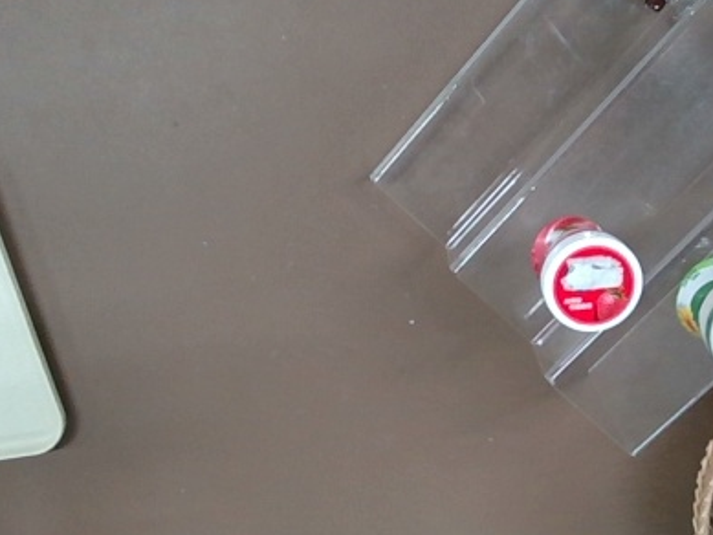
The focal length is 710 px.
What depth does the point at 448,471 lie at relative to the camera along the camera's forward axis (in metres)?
0.596

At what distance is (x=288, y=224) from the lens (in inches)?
22.34

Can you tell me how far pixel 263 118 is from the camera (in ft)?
1.812

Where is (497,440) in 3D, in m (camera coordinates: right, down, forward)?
(0.120, 0.148, 0.584)

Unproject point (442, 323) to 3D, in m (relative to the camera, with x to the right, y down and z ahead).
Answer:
(0.070, 0.045, 0.568)

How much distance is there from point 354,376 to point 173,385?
0.154 m

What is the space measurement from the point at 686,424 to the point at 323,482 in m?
0.317

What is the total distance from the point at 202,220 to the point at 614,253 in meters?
0.332

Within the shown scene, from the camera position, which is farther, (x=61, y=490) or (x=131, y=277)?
(x=61, y=490)

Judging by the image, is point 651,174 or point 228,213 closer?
point 651,174

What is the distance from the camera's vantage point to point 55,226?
0.593m

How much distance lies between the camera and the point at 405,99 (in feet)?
1.754

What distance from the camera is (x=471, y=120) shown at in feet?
1.740

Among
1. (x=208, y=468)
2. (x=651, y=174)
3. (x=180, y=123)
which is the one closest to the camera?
(x=651, y=174)

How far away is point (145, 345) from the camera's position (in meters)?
0.606

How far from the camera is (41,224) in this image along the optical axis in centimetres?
59.5

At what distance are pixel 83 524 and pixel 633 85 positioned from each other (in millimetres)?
599

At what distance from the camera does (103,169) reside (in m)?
0.578

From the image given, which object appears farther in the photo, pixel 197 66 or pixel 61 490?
pixel 61 490

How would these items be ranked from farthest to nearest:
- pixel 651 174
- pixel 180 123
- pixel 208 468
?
pixel 208 468 → pixel 180 123 → pixel 651 174

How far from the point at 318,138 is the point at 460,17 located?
0.136m

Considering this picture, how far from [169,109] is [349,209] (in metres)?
0.152

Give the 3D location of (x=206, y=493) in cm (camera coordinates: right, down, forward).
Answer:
(-13.3, 20.1, 63.1)
